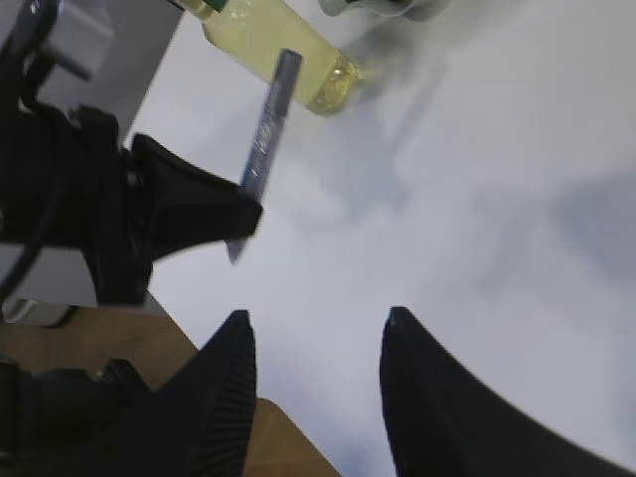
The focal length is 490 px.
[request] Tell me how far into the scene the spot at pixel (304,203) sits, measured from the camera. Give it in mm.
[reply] ~467 mm
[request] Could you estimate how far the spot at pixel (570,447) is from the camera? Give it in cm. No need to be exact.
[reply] ~7 cm
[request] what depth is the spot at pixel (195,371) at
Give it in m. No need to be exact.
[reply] ~0.09 m
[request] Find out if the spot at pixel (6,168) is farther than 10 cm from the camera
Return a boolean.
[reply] true
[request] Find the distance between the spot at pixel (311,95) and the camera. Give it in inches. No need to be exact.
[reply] ~18 in
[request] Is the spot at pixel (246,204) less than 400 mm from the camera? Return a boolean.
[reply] true
